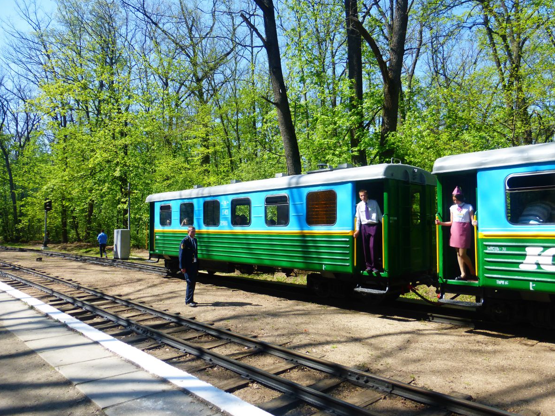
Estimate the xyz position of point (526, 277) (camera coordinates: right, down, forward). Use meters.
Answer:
(3.82, 1.06, 6.10)

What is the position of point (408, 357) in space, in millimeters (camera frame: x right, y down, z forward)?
(1860, 2115, 5631)

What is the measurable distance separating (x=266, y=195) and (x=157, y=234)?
630cm

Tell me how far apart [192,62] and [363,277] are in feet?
73.8

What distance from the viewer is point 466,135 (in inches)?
512

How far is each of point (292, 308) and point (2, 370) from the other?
215 inches

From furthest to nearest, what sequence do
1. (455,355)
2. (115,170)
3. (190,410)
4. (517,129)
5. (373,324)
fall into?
(115,170), (517,129), (373,324), (455,355), (190,410)

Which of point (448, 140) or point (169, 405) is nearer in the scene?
point (169, 405)

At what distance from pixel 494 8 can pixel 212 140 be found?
16.0 metres

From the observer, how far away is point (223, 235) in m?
11.8

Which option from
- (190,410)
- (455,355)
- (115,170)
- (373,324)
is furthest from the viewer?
(115,170)

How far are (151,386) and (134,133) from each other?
21.5 m

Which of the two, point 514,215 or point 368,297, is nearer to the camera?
point 514,215

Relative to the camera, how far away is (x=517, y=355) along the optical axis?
18.5 ft

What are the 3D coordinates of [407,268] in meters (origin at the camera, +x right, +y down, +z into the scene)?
(2.75, 1.29, 8.41)

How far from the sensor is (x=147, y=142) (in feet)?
80.0

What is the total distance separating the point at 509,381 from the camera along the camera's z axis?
186 inches

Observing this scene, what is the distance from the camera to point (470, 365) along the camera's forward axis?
17.3 ft

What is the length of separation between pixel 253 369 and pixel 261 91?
2654 cm

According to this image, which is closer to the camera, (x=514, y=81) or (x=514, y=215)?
(x=514, y=215)

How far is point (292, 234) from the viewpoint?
31.7 feet

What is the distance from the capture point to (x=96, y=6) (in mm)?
31139

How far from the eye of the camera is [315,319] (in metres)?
7.92
